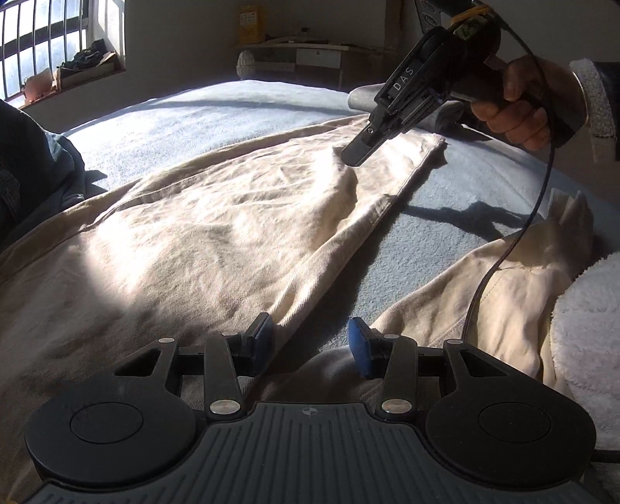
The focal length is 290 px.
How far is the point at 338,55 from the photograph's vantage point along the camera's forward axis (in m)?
1.184

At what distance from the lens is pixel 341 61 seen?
1.196 metres

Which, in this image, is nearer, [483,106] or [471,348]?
[471,348]

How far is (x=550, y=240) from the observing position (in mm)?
233

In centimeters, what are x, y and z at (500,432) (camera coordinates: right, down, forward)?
(4.3, 4.0, 4.6)

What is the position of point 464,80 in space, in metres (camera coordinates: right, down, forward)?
(0.124, -0.141, 0.179)

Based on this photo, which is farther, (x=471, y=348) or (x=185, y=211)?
(x=185, y=211)

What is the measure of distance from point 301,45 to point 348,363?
1.594 m

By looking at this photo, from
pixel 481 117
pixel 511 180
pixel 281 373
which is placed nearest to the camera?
pixel 281 373

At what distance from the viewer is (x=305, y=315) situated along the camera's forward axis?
167mm

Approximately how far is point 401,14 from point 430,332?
177.9cm

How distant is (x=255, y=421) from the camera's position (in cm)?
5.8

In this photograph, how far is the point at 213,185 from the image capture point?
28.4 cm

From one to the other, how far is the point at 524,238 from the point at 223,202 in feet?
0.992

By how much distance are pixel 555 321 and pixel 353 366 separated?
0.586ft

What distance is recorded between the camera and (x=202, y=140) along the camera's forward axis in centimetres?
40.4

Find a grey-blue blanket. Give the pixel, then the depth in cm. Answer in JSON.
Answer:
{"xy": [217, 116], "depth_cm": 51.4}

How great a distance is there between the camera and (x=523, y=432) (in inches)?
1.72
